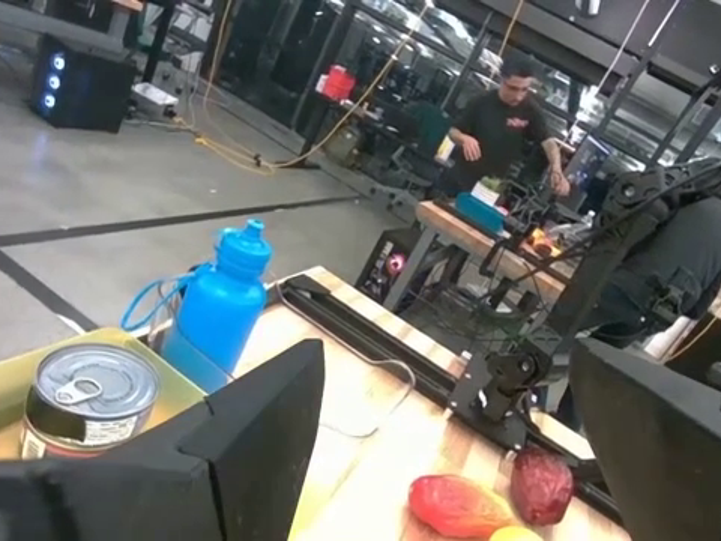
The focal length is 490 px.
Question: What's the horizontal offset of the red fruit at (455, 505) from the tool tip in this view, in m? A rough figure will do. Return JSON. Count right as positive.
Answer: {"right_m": 0.04}

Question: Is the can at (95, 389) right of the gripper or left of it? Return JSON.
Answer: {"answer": "left"}

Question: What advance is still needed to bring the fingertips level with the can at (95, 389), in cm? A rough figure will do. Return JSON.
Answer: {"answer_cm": 22}

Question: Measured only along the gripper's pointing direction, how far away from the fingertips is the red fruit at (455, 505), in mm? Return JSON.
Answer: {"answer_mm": 292}

